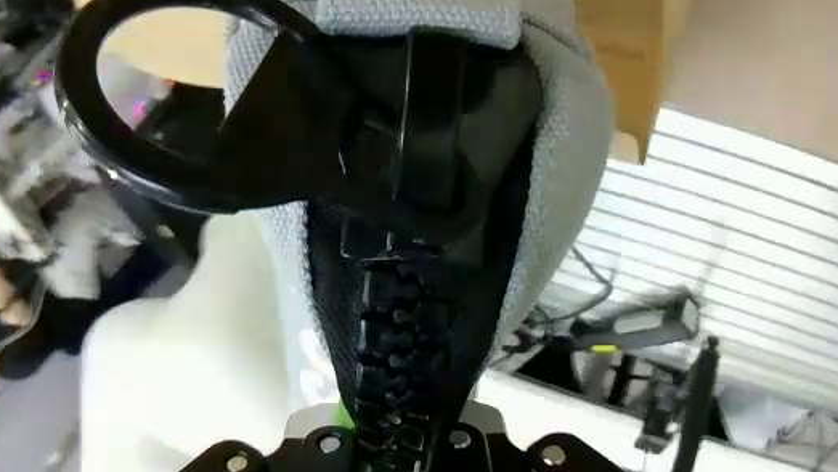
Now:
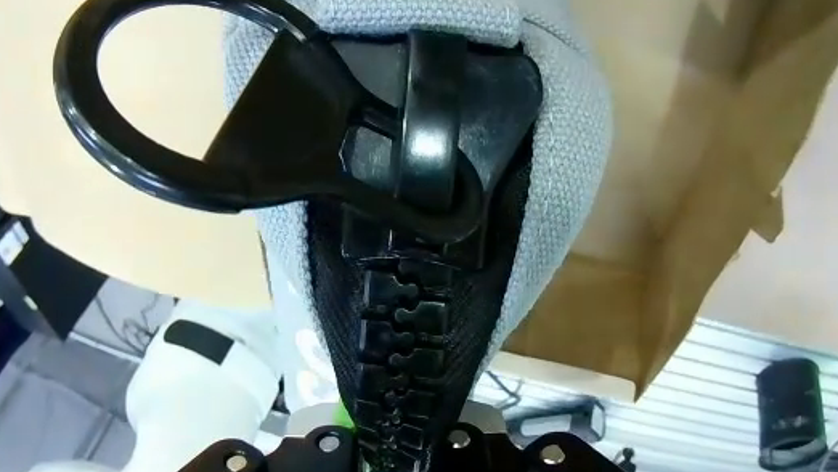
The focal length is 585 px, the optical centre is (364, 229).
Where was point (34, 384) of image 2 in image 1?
hidden
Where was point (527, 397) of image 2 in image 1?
[620, 289]
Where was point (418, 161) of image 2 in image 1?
moved
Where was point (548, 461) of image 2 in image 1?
on the gripper
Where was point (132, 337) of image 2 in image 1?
hidden
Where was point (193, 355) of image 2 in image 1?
hidden
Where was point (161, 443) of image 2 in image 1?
[224, 258]
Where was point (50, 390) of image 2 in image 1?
hidden
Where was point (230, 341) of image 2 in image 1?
hidden
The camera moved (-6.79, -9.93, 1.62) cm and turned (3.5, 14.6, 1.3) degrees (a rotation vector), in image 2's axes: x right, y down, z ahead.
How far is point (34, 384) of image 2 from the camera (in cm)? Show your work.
In image 1: hidden, so can't triangulate
Depth by eye ≈ 336.9 cm
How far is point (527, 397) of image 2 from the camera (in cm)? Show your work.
In image 1: (620, 289)
Lens distortion: too large to triangulate
Depth by eye ≈ 68.7 cm
